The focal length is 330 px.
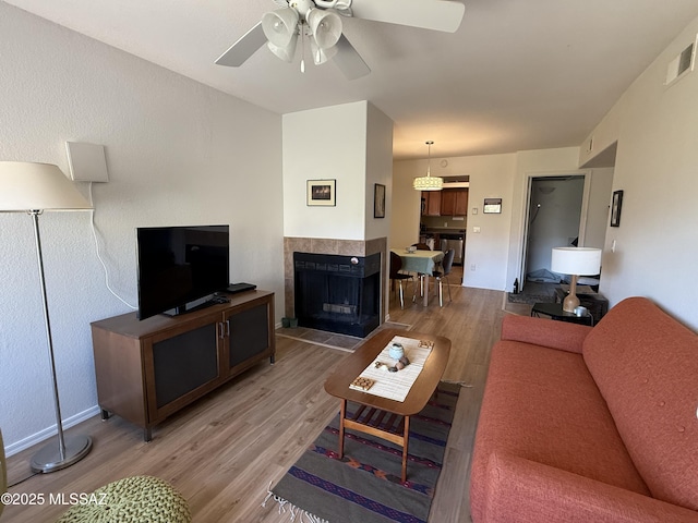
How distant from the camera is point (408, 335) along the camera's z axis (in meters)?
2.56

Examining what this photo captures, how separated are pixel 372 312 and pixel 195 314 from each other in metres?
2.19

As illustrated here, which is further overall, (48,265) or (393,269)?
(393,269)

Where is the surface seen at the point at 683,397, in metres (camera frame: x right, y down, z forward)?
(1.22, 0.50, 1.20)

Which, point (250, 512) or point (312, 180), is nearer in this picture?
point (250, 512)

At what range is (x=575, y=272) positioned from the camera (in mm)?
2525

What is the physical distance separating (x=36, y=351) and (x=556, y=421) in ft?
9.25

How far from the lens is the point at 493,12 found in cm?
181

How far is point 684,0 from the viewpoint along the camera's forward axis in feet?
5.61

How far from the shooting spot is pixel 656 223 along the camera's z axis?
7.20ft

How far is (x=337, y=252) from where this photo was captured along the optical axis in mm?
3629

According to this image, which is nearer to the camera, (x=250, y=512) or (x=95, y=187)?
(x=250, y=512)

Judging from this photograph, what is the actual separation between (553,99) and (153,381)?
4058mm

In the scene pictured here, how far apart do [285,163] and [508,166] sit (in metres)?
4.08

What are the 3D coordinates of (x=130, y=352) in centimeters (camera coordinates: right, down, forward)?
(-126, 52, 189)

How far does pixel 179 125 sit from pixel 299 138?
1374mm

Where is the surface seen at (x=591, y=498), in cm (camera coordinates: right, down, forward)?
(70, 68, 95)

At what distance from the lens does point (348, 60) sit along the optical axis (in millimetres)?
1785

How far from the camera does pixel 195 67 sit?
98.3 inches

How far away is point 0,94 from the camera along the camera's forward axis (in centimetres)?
173

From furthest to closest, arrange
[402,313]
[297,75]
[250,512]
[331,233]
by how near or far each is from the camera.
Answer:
1. [402,313]
2. [331,233]
3. [297,75]
4. [250,512]

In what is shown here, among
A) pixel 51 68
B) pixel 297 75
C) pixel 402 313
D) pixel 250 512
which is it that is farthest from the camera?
pixel 402 313

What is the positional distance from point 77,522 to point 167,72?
2.77 m
